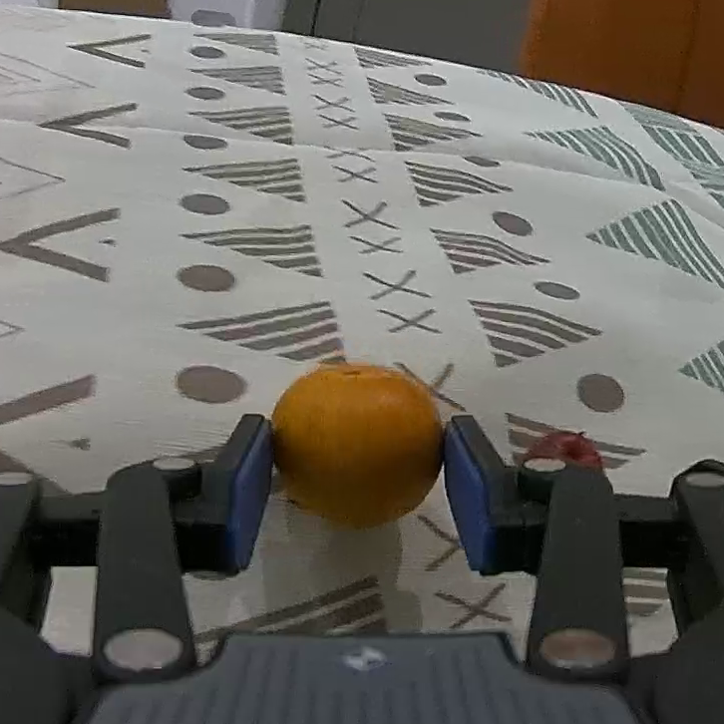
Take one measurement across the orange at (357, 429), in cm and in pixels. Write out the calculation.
True size ≈ 3.4 cm
Opposite edges: (357, 364), (357, 527)
Size in the image = 527 - 364 = 163 px
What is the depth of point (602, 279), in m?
0.290
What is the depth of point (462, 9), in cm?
164.1
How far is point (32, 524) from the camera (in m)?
0.084
